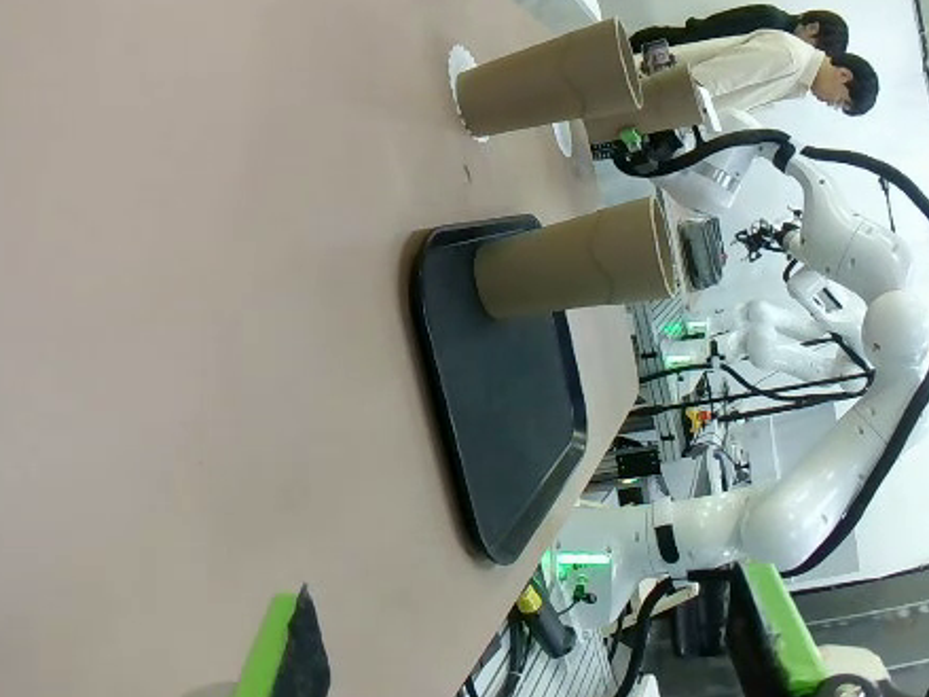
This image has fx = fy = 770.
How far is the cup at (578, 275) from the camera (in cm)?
61.2
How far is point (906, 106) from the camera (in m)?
3.267
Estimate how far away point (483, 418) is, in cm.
60.1
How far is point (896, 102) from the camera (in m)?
3.269
